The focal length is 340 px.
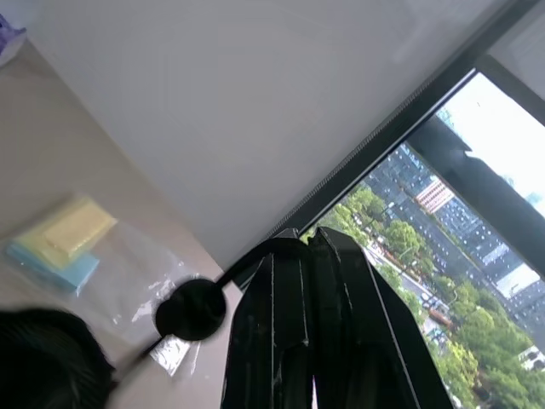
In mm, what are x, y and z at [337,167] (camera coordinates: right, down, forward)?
(160, -85, 766)

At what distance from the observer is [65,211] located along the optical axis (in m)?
0.355

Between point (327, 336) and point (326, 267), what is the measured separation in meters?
0.015

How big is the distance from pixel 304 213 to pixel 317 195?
5.3cm

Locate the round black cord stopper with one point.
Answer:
(191, 310)

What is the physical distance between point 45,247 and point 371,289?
33.9 cm

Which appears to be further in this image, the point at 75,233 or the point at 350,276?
the point at 75,233

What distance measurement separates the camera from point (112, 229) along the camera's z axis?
0.398 metres

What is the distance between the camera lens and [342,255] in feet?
0.247

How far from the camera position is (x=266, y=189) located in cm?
77.9

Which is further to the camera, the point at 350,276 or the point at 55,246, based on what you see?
the point at 55,246

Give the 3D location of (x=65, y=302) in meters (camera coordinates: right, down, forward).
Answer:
(-0.181, 0.088, 0.297)

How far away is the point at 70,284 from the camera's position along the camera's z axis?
311 millimetres

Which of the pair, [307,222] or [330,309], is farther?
[307,222]

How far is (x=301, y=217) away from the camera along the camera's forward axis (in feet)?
2.511

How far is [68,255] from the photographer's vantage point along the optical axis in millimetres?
326

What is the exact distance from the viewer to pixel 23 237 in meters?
0.307
